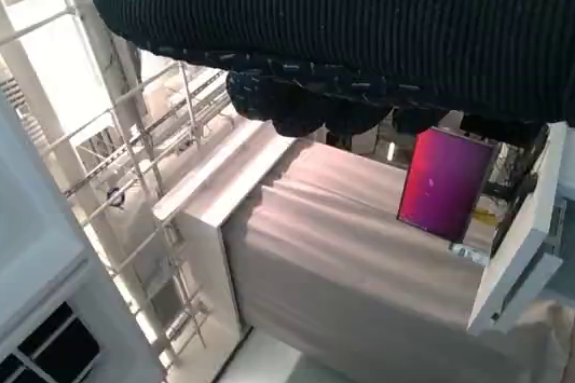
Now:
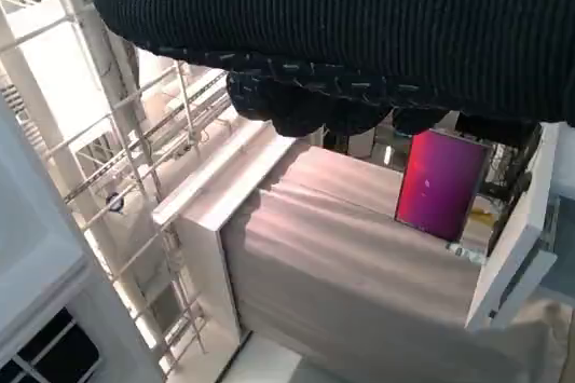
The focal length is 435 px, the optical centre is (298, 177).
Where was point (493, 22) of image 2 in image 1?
on the gripper
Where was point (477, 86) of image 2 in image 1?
on the gripper
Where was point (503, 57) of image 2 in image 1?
on the gripper
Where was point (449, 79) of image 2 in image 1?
on the gripper
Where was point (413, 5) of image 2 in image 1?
on the gripper
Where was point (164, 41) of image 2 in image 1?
on the gripper
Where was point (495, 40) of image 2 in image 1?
on the gripper
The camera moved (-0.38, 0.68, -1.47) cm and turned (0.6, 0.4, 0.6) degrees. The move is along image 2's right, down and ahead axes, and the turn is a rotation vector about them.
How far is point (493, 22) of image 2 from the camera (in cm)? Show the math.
Same point in image 1: it moves with the camera, so can't triangulate
Depth by eye ≈ 6.1 cm
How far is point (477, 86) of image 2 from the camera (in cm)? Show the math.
Same point in image 1: it moves with the camera, so can't triangulate
Depth by eye ≈ 6.5 cm
